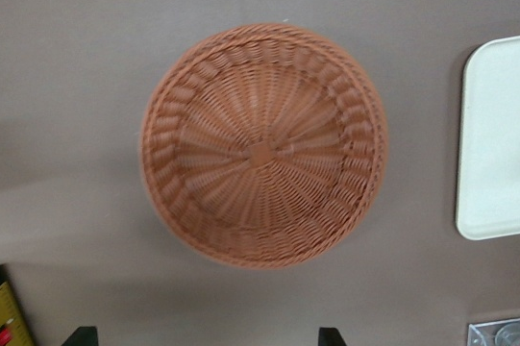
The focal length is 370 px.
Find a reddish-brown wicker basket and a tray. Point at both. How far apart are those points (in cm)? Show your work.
Reddish-brown wicker basket: at (263, 146), depth ≈ 47.5 cm
Tray: at (506, 141), depth ≈ 49.1 cm
Gap across the image ≈ 32.3 cm
Depth gap = 49.1 − 47.5 = 1.6 cm
Distance = √(gap across the image² + depth gap²) = √(32.3² + 1.6²) = 32.3 cm
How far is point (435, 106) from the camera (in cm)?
47.6
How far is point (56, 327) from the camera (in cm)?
58.8
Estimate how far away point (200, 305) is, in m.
0.579
